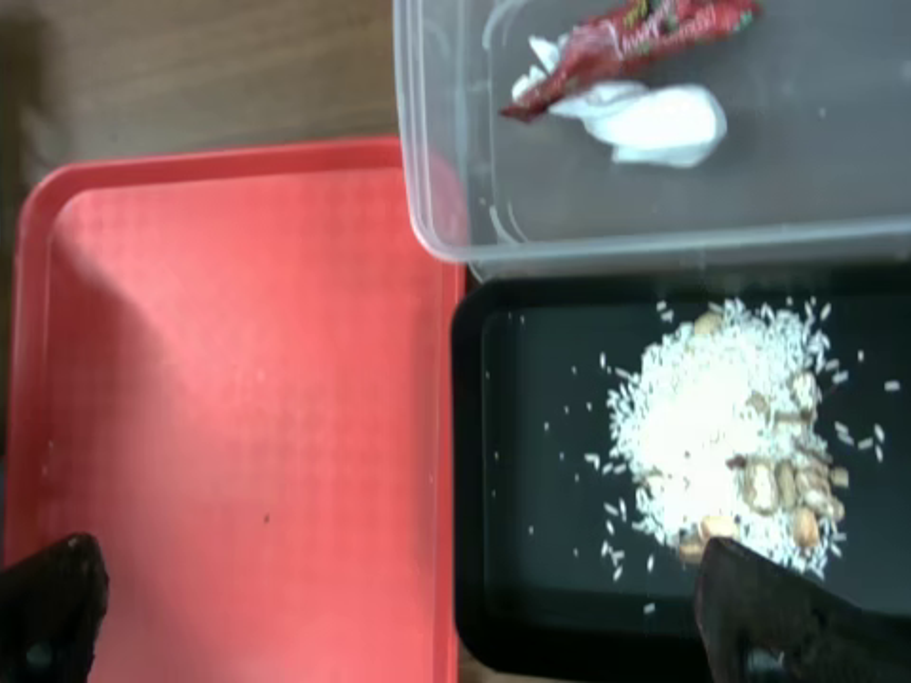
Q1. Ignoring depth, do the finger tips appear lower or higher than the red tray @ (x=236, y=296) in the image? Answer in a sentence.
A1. The finger tips are lower in the image.

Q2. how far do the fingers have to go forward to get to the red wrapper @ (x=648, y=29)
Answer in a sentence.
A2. Depth-wise, along the approach, the red wrapper @ (x=648, y=29) lies in front of the fingers by 26.0 centimetres.

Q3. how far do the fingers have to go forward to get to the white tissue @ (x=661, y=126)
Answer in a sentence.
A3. Depth-wise, along the approach, the white tissue @ (x=661, y=126) lies in front of the fingers by 22.3 centimetres.

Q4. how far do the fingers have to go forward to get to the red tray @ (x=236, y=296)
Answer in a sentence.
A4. Depth-wise, along the approach, the red tray @ (x=236, y=296) lies in front of the fingers by 27.9 centimetres.

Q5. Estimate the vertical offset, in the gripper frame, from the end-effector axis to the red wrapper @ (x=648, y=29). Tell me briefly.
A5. It's 8.5 centimetres up in the gripper's frame.

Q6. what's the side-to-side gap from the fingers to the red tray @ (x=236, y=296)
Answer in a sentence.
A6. The lateral offset of the red tray @ (x=236, y=296) from the gripper fingertips is 10.1 centimetres to the left.

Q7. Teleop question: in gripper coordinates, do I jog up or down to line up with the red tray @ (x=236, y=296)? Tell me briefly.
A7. Move down.

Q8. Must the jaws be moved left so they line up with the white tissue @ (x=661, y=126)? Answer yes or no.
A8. no

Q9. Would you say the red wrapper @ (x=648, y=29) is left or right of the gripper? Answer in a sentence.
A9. To line up with the red wrapper @ (x=648, y=29), the gripper must shift right.

